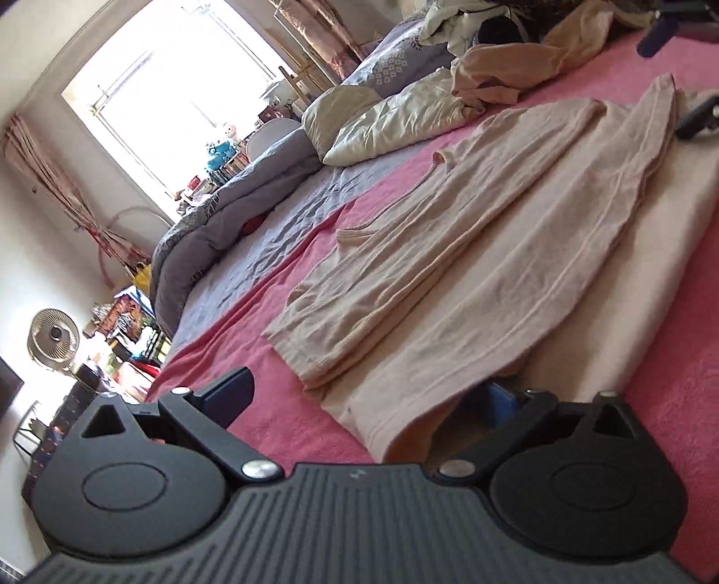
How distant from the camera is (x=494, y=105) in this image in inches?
18.92

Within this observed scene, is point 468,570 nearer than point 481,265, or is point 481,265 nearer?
point 468,570

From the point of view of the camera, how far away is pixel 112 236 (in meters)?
1.93

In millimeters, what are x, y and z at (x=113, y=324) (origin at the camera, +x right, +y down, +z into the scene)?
(-1469, 189, 1590)

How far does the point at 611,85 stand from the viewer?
0.888 feet

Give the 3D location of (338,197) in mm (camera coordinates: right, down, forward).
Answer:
(-43, -181, 623)

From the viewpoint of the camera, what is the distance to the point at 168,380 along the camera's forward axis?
46.1 cm

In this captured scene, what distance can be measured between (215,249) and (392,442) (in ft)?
3.18

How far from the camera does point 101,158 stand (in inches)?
69.55

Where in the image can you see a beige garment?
(472,252)

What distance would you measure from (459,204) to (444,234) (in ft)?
0.18

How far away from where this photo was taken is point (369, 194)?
50.3cm

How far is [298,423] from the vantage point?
0.21m

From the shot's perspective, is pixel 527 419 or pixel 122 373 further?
pixel 122 373

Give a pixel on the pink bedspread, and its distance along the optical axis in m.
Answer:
(287, 422), 0.220 m

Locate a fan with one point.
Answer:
(53, 335)

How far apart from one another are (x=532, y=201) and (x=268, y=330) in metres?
0.26

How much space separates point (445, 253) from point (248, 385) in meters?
0.16

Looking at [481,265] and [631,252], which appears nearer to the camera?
[631,252]

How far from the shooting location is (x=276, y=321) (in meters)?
0.32
